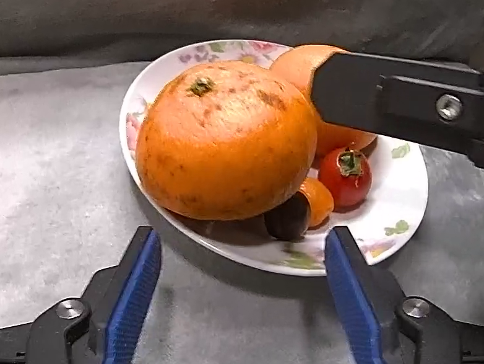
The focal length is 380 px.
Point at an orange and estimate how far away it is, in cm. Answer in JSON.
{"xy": [228, 136], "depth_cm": 12.7}
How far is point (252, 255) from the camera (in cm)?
15.0
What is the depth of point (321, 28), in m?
0.321
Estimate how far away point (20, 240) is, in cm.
15.5
